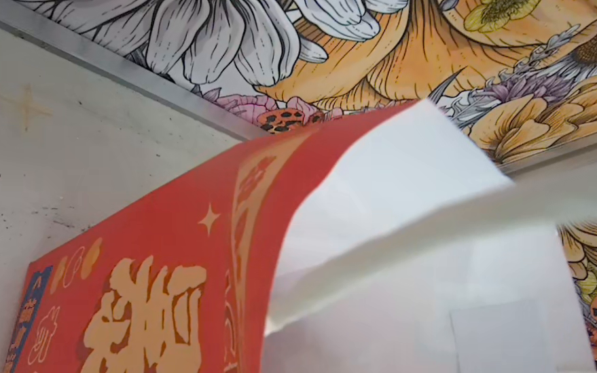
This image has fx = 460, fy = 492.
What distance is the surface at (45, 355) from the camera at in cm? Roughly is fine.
Roughly 17 cm.

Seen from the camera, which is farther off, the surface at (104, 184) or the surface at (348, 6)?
The surface at (348, 6).

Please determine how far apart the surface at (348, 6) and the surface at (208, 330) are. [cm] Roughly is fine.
Roughly 36 cm.

